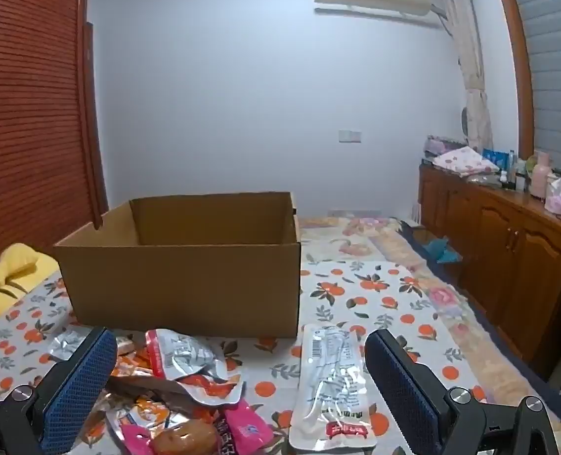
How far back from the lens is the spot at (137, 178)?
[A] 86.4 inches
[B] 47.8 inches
A
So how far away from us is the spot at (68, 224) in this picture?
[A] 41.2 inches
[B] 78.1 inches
A
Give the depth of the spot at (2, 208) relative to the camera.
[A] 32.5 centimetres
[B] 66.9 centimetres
B
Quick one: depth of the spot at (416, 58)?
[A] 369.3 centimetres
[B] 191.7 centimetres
B
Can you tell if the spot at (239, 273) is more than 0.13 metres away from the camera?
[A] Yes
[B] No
A
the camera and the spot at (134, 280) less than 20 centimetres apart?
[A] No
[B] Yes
A
